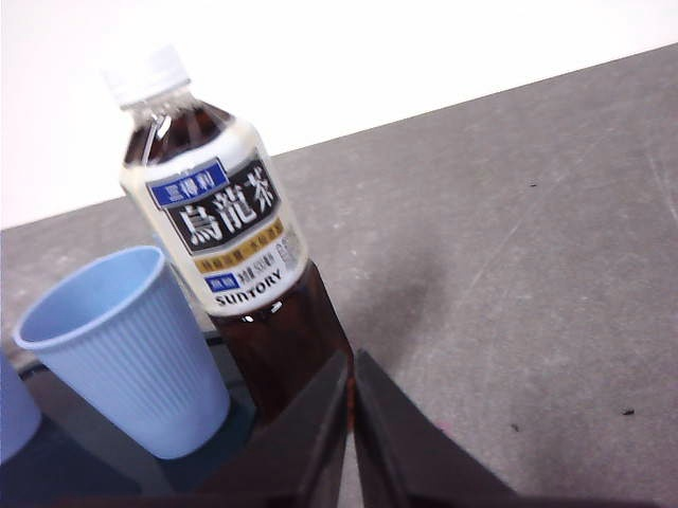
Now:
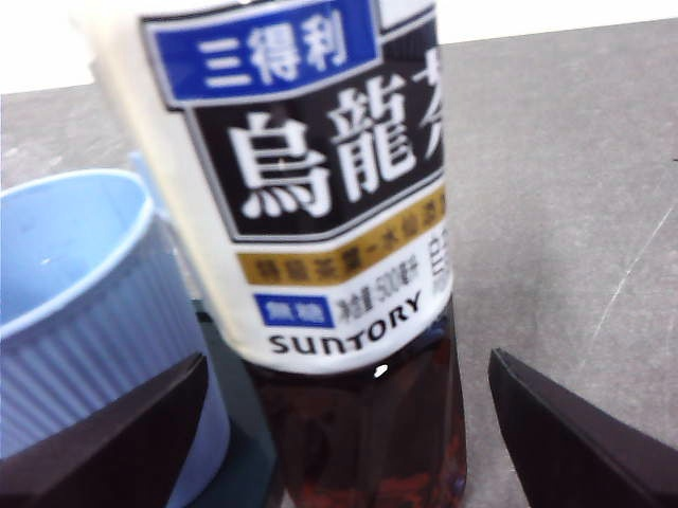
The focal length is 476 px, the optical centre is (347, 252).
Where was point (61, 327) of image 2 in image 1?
[126, 318]
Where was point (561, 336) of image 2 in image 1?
[437, 311]
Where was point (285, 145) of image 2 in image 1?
[199, 215]
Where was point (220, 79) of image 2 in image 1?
[174, 197]
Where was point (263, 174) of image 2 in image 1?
[194, 226]
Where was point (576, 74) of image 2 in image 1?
[477, 133]
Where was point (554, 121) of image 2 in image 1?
[455, 171]
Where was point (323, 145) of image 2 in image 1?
[213, 213]
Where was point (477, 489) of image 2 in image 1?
hidden
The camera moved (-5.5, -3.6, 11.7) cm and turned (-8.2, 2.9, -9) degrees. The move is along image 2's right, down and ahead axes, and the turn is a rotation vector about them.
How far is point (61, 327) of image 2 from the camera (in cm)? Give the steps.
Same point in image 1: (126, 318)
Lens distortion: small
With the camera's turn undone = (126, 318) rotated by (8.2, -2.9, 9) degrees = (95, 213)
Shift in y = 213 - 327 = -114 px
Pixels from centre = 213 - 252 = -39 px
Depth = (focal length · move down - pixels from centre · move ahead) / shift = (476 · (-3.6) - (-39) · 11.7) / (-114) = (-1713.6 - (-456.3)) / (-114) = -1257.3 / (-114) = 11.0 cm
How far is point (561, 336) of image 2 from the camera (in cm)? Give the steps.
Same point in image 1: (437, 311)
Lens distortion: small
With the camera's turn undone = (437, 311) rotated by (8.2, -2.9, 9) degrees = (407, 254)
Shift in x = 407 - 561 = -154 px
Pixels from centre = 407 - 347 = 60 px
Depth = (focal length · move right - pixels from centre · move ahead) / shift = (476 · (-5.5) - 60 · 11.7) / (-154) = (-2618 - 702) / (-154) = -3320 / (-154) = 21.6 cm
